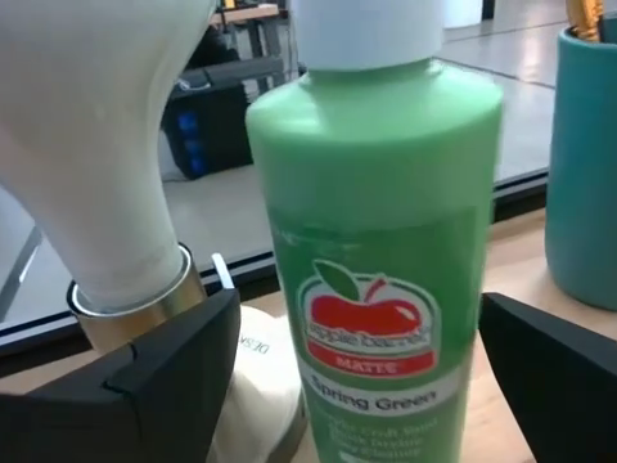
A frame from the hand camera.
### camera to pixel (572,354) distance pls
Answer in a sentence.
The distance from the camera to pixel (572,354) is 71 millimetres.

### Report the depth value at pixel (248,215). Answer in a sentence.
In camera coordinates, pixel (248,215) has a depth of 2083 millimetres.

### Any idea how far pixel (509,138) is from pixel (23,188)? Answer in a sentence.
Measured in 3D, the distance from pixel (509,138) to pixel (23,188) is 2709 millimetres.

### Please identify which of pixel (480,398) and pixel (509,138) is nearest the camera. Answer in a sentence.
Weighing pixel (480,398) against pixel (509,138) for camera distance, the nearer is pixel (480,398).

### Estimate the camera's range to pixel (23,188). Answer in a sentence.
The image puts pixel (23,188) at a depth of 98 millimetres.

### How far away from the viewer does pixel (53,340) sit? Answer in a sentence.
Relative to the camera, pixel (53,340) sits at a depth of 218 millimetres.

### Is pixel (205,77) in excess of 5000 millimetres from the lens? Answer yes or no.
no

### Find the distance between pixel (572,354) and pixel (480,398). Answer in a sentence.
The segment joining pixel (572,354) and pixel (480,398) has a length of 112 millimetres.

